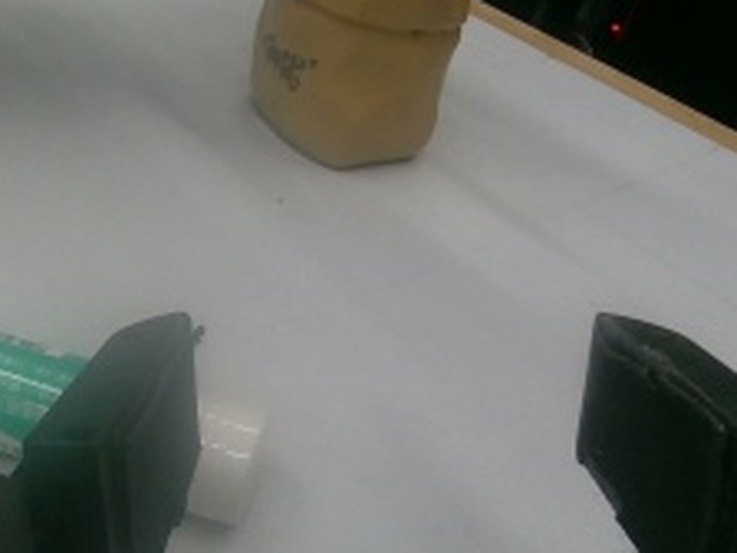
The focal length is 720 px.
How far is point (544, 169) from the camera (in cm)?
32.9
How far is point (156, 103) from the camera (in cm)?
30.1
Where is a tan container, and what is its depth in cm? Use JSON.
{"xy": [363, 21], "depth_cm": 25.0}
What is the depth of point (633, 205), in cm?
31.9
